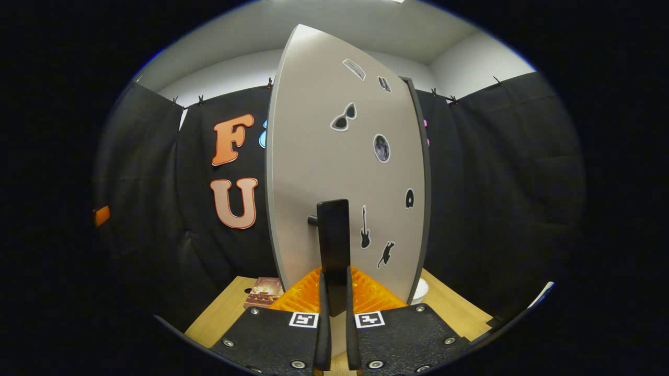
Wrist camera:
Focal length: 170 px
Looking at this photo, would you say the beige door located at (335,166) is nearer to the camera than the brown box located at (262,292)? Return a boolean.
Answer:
true
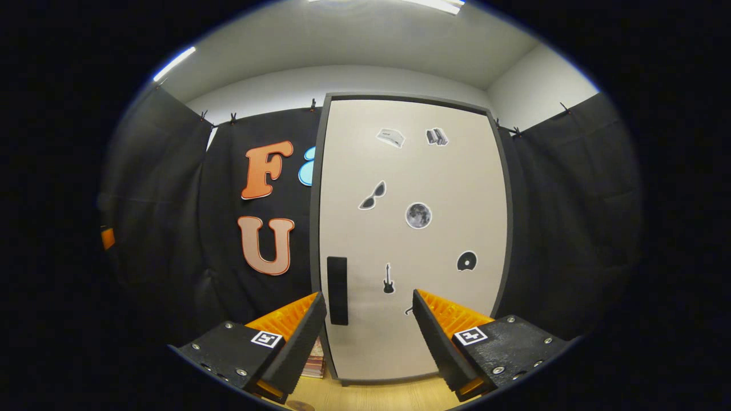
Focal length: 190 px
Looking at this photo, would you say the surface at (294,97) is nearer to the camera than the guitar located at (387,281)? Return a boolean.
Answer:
false
